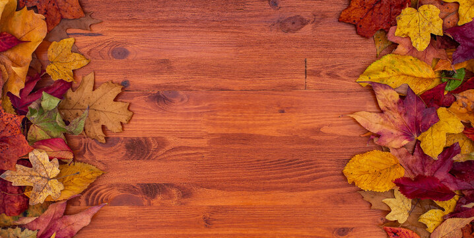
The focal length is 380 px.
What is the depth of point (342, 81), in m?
0.40
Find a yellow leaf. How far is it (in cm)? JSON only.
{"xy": [401, 73], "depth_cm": 38.2}
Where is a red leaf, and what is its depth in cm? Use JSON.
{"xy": [37, 94], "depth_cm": 38.3}
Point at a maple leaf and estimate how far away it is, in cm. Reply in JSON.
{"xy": [397, 117], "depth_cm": 38.1}
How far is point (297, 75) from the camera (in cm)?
39.5
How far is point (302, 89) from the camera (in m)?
0.40
